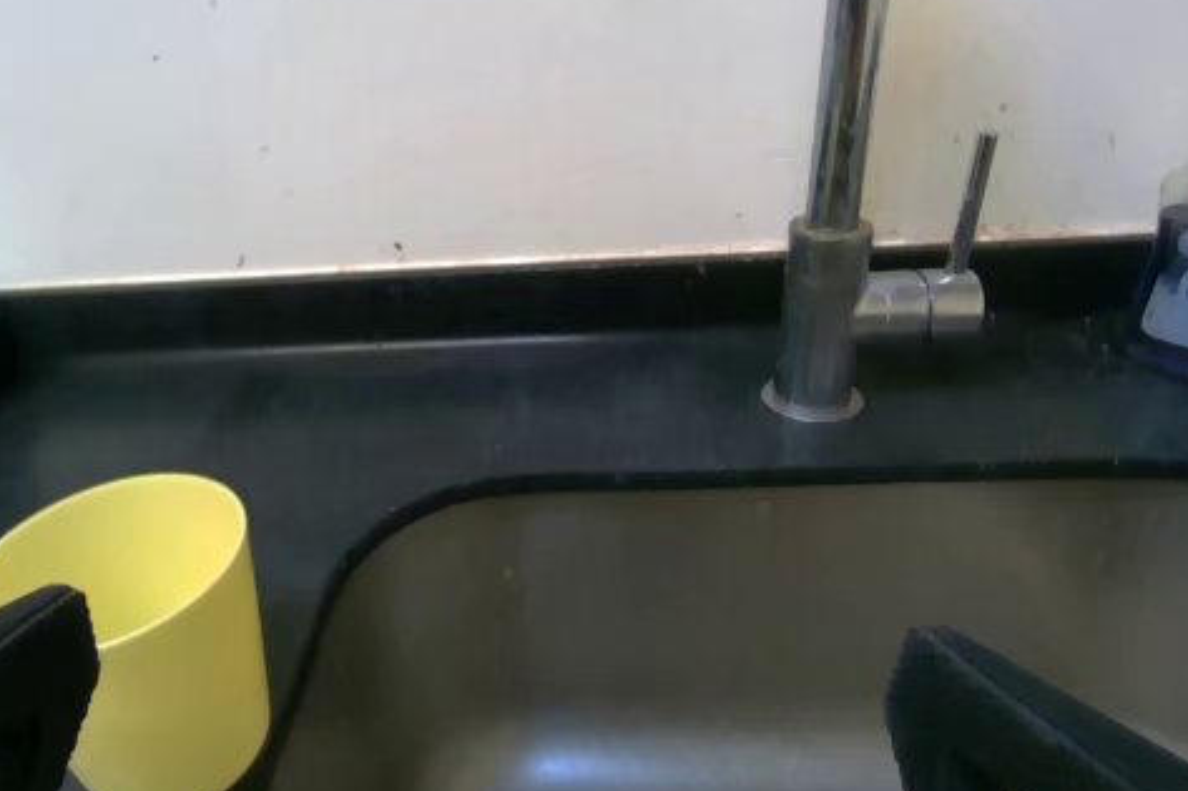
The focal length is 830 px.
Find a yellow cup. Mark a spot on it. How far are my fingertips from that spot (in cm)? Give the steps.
Where the fingertips would meet: at (494, 653), depth ≈ 9.7 cm
Yellow cup: at (139, 541), depth ≈ 26.9 cm
Forward = object depth − fingertip depth = 26.9 − 9.7 = 17.2 cm
Right of the fingertips ≈ -11.6 cm
Down from the fingertips ≈ 2.4 cm
Distance = √(forward² + right² + down²) = √(17.2² + (-11.6)² + 2.4²) = 20.9 cm
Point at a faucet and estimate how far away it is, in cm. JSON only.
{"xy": [850, 305], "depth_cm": 38.4}
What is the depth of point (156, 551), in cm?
27.1
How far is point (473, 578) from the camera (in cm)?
38.7
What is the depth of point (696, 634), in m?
0.41
